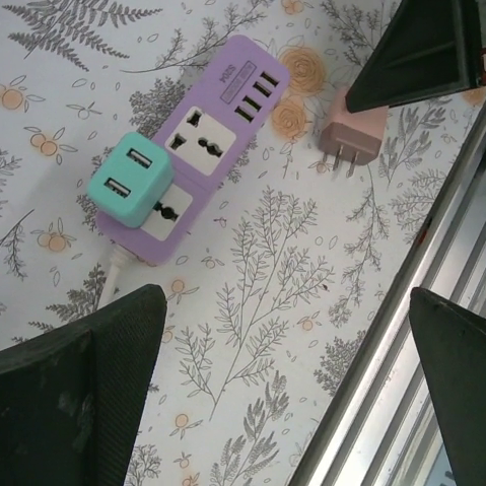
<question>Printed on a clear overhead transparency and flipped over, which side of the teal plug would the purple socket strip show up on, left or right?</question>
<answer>left</answer>
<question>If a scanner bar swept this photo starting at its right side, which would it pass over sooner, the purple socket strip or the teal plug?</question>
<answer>the purple socket strip</answer>
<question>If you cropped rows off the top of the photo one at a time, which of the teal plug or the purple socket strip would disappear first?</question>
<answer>the purple socket strip</answer>
